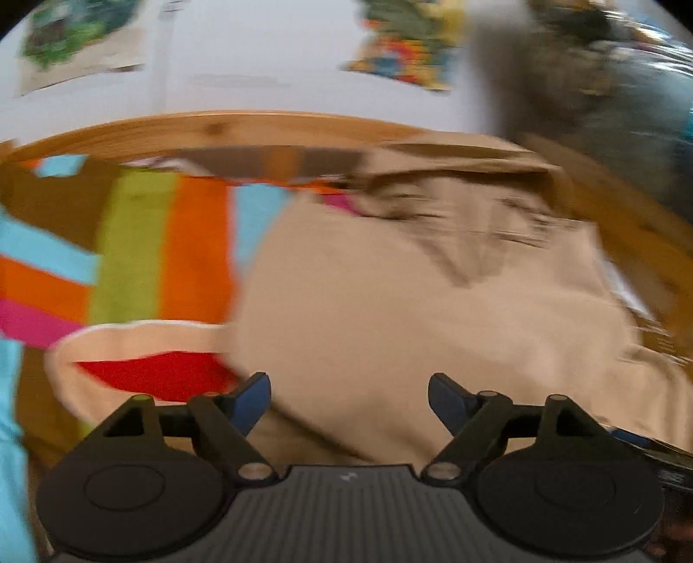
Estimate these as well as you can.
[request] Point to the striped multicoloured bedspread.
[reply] <142, 250>
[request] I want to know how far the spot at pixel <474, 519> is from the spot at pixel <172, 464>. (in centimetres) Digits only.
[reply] 6
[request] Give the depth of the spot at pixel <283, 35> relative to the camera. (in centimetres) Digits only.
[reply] 39
